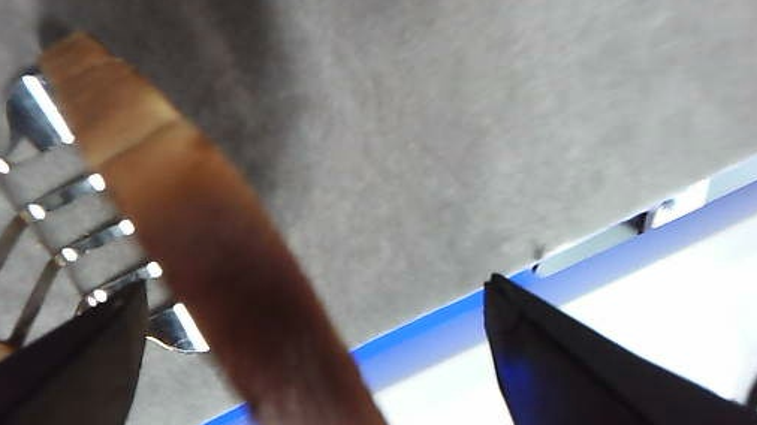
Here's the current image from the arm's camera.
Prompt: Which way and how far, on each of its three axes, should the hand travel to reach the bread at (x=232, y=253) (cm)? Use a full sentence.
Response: The move is 1.3 cm to the left, 2.2 cm up and 2.2 cm back.

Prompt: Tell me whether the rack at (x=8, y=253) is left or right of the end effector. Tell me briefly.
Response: Looks like left.

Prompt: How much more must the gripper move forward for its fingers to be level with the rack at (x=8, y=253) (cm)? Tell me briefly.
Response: About 8.5 cm.

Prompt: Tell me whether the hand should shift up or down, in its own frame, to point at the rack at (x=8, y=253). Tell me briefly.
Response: It's down in the gripper's frame.

